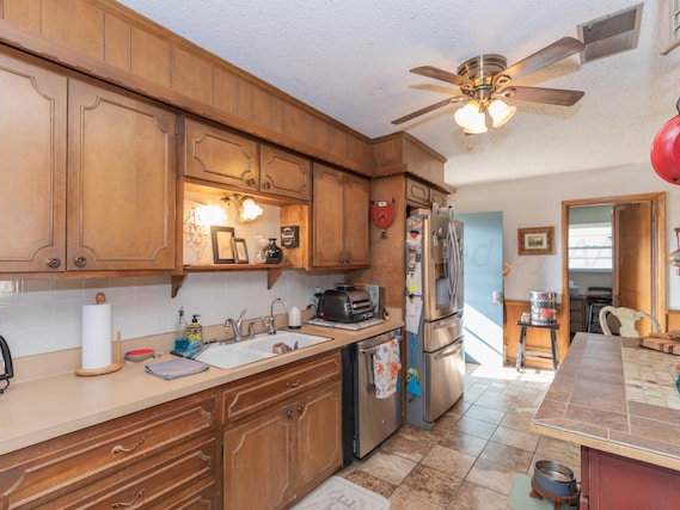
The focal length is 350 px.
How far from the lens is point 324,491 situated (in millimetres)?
2095

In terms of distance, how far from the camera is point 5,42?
114 cm

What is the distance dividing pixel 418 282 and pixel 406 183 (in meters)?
0.85

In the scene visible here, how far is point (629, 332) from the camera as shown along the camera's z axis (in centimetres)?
294

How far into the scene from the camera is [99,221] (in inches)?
55.0

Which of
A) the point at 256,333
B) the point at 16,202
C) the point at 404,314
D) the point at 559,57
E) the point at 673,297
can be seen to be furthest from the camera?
the point at 673,297

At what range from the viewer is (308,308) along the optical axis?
114 inches

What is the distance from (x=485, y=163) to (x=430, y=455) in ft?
9.71

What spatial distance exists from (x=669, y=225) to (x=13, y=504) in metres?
5.45

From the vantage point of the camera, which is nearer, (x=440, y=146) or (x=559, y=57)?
(x=559, y=57)

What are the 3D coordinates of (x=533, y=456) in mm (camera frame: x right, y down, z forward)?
(1378, 1441, 2496)

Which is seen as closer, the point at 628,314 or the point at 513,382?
the point at 628,314

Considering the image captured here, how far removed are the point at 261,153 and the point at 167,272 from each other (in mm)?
891

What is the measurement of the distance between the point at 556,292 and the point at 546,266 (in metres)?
0.33

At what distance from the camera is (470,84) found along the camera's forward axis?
178cm

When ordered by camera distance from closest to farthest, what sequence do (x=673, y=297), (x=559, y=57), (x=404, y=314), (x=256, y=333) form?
1. (x=559, y=57)
2. (x=256, y=333)
3. (x=404, y=314)
4. (x=673, y=297)

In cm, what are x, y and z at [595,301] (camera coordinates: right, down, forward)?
(384, 70, 528)

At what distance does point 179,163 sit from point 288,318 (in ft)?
4.57

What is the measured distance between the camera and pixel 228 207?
7.39 feet

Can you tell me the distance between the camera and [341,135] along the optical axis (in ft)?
9.03

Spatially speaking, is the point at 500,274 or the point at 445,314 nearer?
the point at 445,314

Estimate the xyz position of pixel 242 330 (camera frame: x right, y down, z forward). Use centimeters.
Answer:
(-67, 51, 234)

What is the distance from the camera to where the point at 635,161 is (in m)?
3.90
